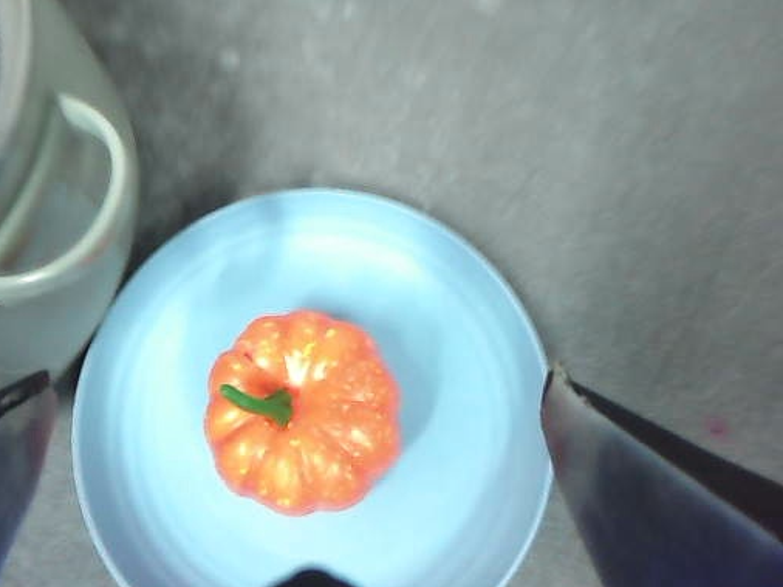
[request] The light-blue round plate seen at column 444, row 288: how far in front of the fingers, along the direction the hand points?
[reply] About 7.1 in.
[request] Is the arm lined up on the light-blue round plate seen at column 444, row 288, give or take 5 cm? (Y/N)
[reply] N.
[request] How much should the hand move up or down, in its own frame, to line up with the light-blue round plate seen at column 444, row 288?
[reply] 2.3 in down.
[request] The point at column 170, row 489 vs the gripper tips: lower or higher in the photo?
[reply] Lower.
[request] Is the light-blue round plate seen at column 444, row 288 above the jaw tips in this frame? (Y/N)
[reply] Y.
